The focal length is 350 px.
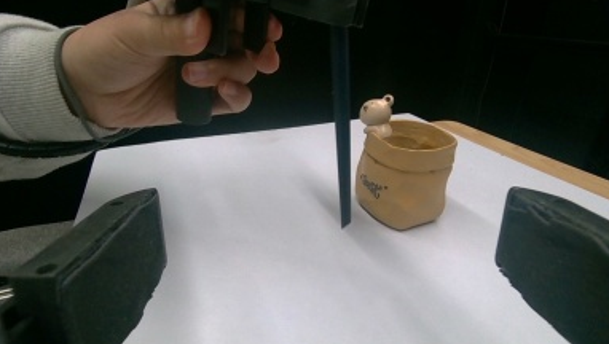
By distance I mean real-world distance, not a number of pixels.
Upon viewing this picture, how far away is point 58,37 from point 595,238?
27.9cm

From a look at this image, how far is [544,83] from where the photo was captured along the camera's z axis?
1.197 meters

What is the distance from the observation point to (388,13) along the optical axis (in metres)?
1.122

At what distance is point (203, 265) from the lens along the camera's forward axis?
0.256 metres

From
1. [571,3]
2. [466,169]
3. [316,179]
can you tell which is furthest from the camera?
[571,3]

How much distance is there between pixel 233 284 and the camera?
239 mm

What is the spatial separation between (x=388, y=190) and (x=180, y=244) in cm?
17.6

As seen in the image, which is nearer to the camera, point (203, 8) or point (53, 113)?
point (203, 8)

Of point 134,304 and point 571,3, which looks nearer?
point 134,304

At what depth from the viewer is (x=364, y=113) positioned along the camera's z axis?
0.301 metres

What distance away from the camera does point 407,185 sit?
0.284 m

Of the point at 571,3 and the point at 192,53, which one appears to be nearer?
the point at 192,53

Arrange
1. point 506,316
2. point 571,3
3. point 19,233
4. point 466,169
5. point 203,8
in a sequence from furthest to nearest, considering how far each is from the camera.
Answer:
point 19,233 > point 571,3 > point 466,169 > point 506,316 > point 203,8

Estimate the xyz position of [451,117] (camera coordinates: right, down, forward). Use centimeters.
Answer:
(61.6, -23.0, 146.1)

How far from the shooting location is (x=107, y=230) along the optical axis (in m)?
0.066

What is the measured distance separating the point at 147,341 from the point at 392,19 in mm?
1181

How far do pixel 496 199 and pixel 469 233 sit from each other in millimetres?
79

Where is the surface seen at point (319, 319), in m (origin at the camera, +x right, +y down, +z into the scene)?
(0.009, 0.092, 0.215)

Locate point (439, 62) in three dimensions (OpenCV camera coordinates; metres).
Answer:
(0.510, -0.414, 1.326)

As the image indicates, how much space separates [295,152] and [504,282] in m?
0.280

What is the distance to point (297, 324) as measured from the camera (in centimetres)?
21.1

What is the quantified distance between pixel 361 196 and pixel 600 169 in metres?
1.350

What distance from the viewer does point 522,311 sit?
22.5 cm
